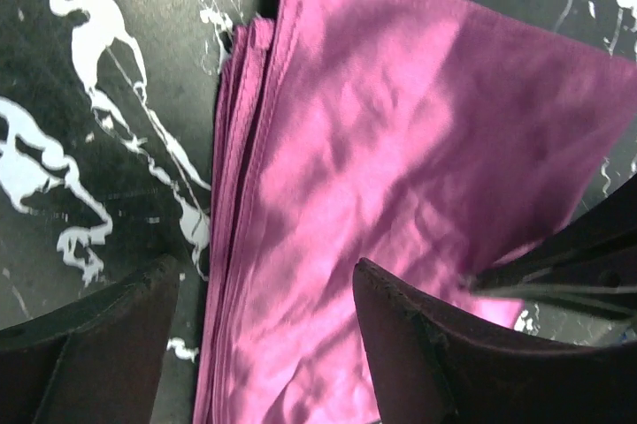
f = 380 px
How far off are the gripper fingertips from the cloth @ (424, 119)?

Something like 0.098 m.

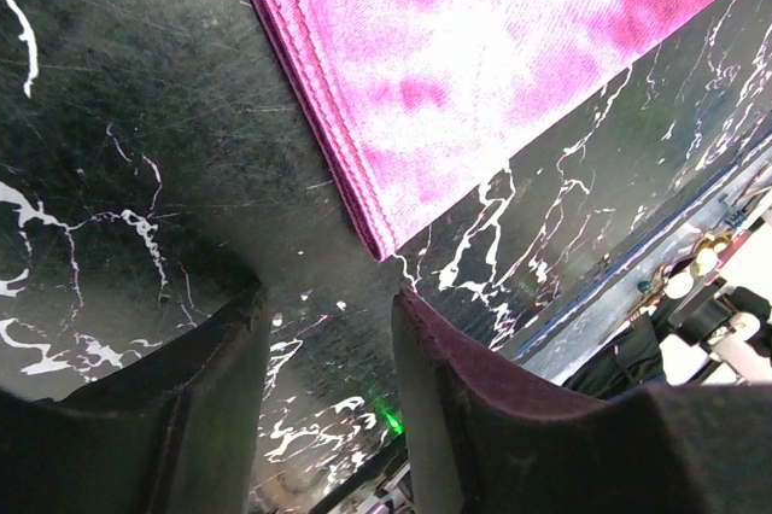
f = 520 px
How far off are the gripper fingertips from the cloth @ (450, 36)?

Something like 0.075 m.

